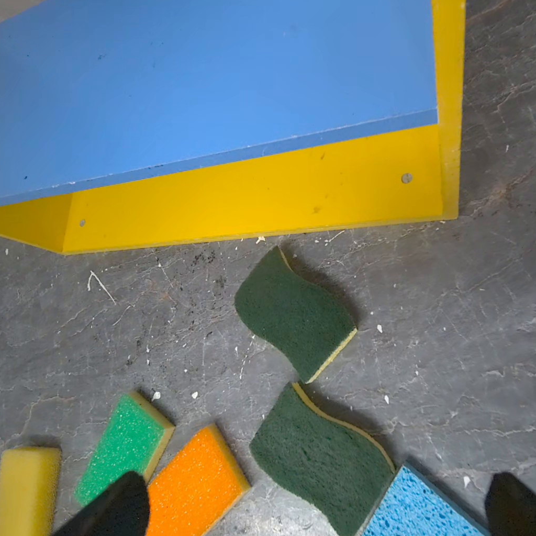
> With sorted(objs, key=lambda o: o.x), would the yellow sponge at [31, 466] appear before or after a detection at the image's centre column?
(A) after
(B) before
B
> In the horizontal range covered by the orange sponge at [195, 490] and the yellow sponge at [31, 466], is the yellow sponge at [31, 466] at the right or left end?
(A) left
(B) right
A
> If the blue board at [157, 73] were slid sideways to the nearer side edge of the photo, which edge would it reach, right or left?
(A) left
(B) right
A
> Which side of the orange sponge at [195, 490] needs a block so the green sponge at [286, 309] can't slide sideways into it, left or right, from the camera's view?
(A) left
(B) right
B
